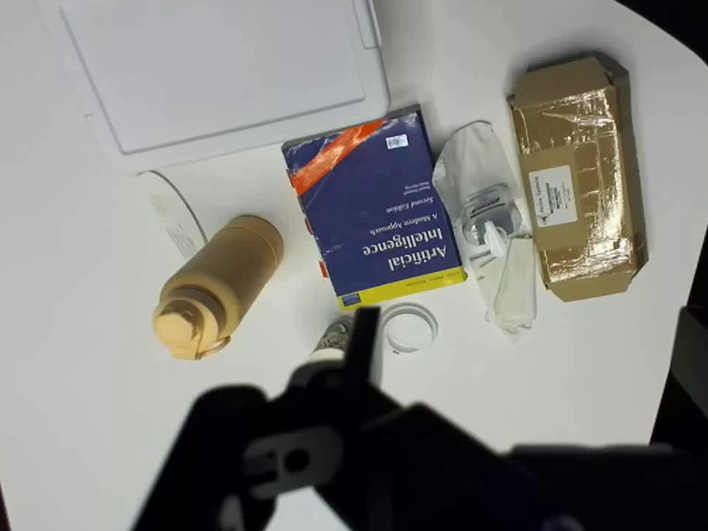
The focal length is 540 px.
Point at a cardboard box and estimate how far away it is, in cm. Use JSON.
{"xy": [569, 104], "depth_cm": 65.0}
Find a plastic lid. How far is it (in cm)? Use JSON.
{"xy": [411, 328], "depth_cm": 82.2}
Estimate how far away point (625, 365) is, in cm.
86.9
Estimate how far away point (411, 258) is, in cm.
74.5
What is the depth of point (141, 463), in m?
0.97
